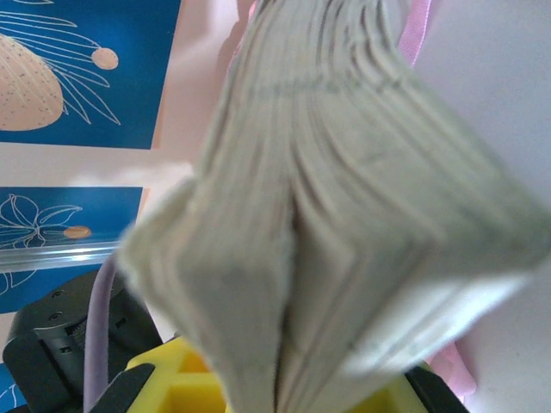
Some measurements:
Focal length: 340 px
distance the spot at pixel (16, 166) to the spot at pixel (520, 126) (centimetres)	74
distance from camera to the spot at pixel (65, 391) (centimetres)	18
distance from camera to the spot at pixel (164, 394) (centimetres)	5
